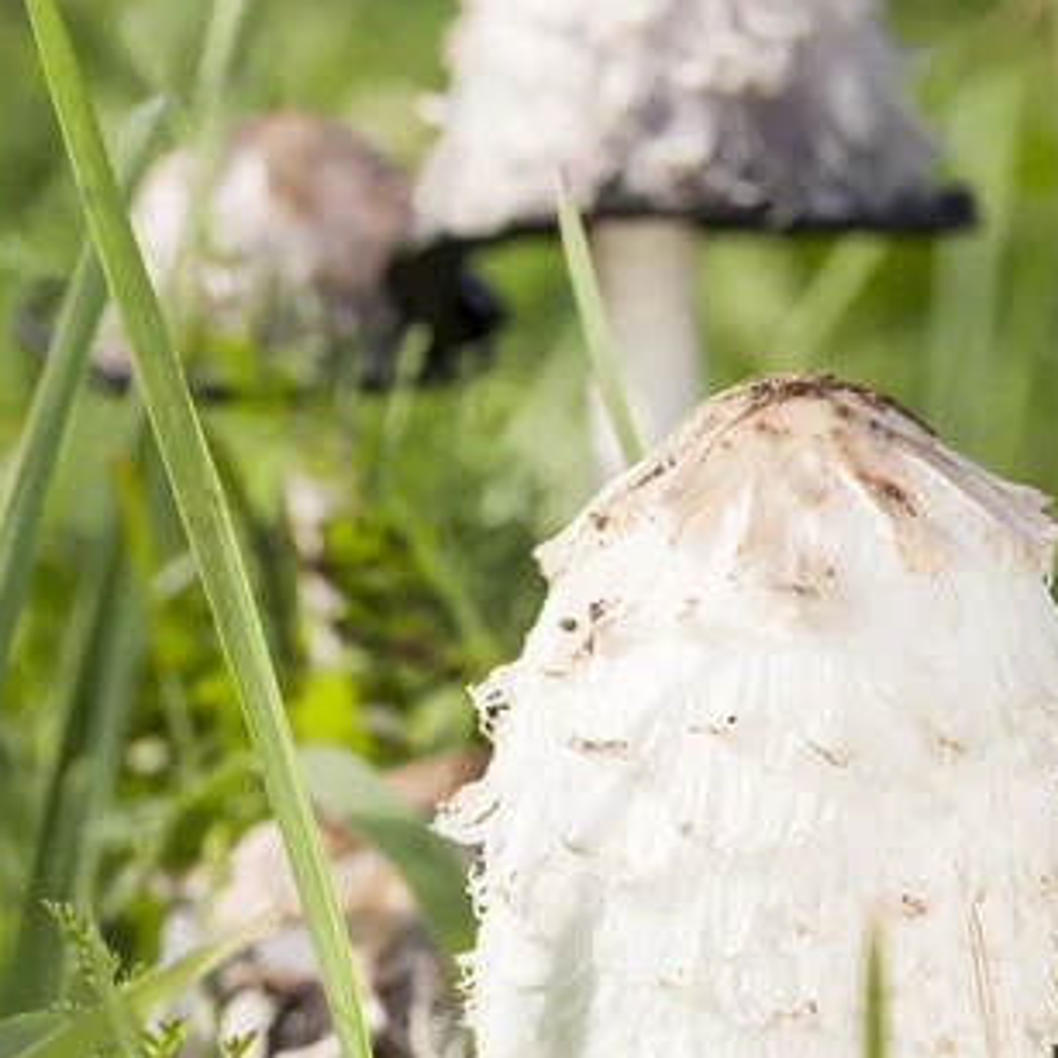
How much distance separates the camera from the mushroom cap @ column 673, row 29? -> 45.7 centimeters
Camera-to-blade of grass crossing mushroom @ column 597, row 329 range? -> 34.0 centimeters
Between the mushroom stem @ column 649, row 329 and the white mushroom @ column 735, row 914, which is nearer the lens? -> the white mushroom
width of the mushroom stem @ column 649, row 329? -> 1.2 centimeters
